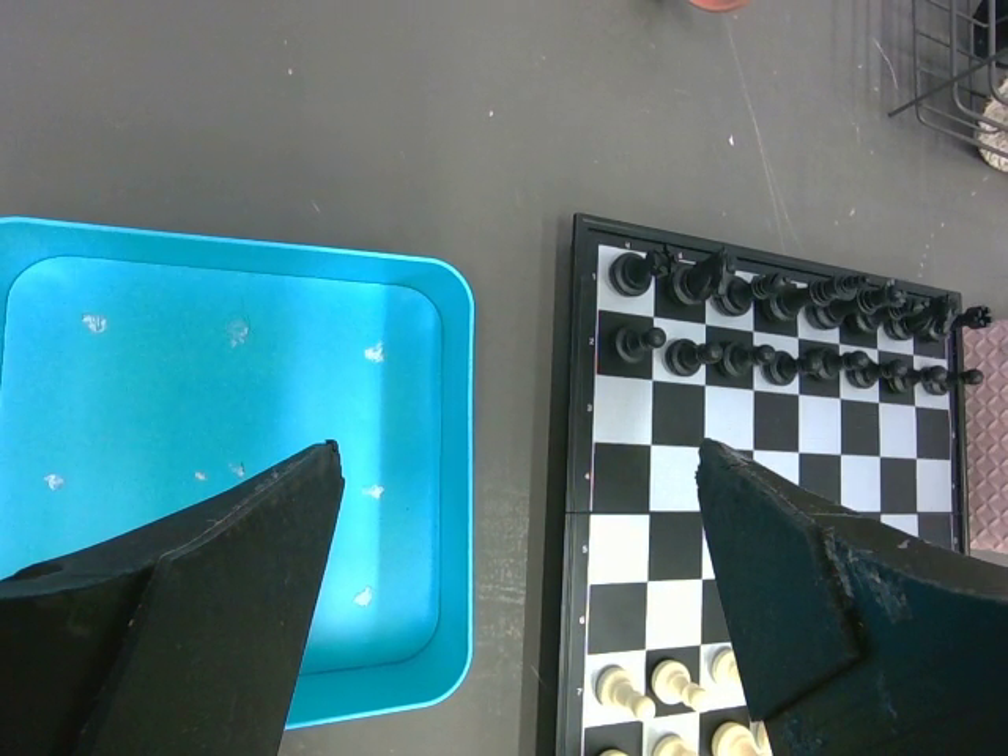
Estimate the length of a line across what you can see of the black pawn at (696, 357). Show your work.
Real size ≈ 3.2 cm
Edges: (665, 357), (722, 357)
Apparent size = 722 − 665 = 57 px
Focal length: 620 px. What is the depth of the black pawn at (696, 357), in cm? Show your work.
Depth = focal length × real size ÷ apparent size = 620 × 3.2 ÷ 57 = 34.8 cm
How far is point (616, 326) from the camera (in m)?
0.333
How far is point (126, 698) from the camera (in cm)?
7.0
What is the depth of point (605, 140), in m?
0.366
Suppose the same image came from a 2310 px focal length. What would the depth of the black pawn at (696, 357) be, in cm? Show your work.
Depth = focal length × real size ÷ apparent size = 2310 × 3.2 ÷ 57 = 129.7 cm
